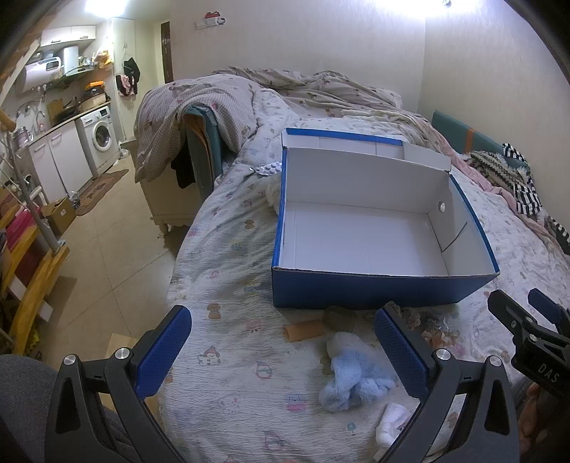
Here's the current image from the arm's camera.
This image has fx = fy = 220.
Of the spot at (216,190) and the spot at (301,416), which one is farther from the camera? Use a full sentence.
Checking the spot at (301,416) against the spot at (216,190), the farther from the camera turns out to be the spot at (216,190).
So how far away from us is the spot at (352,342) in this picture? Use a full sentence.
In camera coordinates, the spot at (352,342) has a depth of 0.233 meters.
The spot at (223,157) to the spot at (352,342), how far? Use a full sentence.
The distance separating the spot at (223,157) and the spot at (352,342) is roughly 0.630 meters.
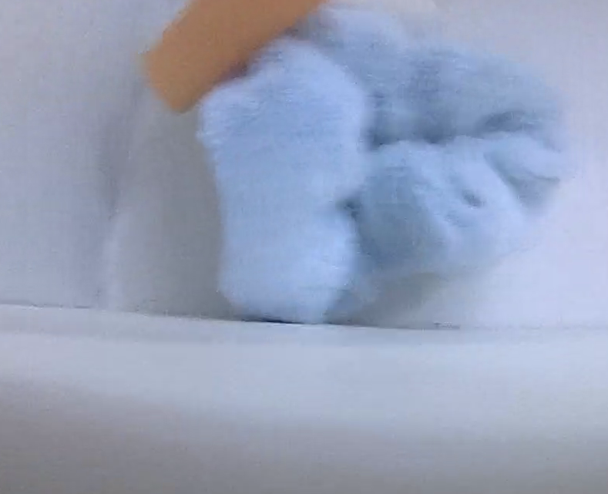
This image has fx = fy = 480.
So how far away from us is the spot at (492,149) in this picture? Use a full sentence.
In camera coordinates, the spot at (492,149) has a depth of 0.097 meters.
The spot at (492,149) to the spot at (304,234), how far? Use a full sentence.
The distance separating the spot at (492,149) and the spot at (304,234) is roughly 0.046 meters.
